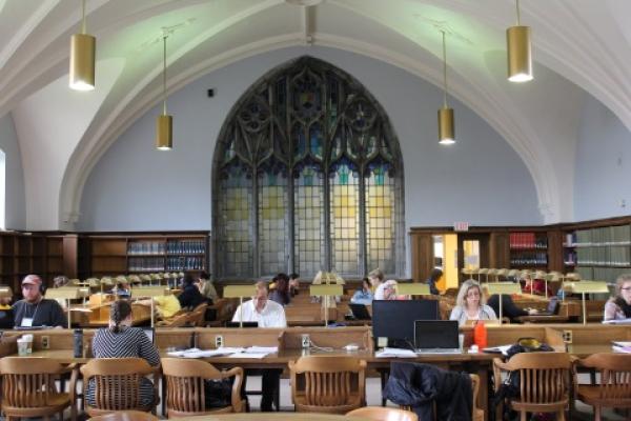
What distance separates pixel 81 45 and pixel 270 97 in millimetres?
9995

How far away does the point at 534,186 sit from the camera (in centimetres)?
1580

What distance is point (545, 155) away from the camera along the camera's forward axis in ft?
48.9

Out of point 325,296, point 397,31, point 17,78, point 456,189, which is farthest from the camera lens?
point 456,189

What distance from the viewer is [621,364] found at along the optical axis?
16.3ft

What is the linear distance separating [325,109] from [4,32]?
859 cm

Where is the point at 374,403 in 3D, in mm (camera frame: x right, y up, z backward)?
(586, -1902, -6785)

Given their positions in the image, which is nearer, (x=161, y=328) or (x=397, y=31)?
(x=161, y=328)

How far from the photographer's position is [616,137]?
40.4 ft

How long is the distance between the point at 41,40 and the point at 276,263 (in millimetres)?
8240

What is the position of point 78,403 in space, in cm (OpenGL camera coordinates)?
(-245, -200, -712)

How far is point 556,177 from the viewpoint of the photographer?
14914 mm

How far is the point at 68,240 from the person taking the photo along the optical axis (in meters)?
15.3

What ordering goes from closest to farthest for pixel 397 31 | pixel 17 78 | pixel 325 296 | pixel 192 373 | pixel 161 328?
pixel 192 373, pixel 161 328, pixel 325 296, pixel 17 78, pixel 397 31

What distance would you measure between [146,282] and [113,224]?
187 centimetres

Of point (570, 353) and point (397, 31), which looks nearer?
point (570, 353)

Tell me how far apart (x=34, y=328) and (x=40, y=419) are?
848mm

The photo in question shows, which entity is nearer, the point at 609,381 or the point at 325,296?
the point at 609,381

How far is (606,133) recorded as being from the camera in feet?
42.7

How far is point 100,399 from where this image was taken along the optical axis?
16.0ft

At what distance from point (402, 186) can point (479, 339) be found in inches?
405

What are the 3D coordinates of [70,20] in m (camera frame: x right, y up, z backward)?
(-3.32, 2.57, -9.34)

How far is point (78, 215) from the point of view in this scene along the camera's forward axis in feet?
51.7
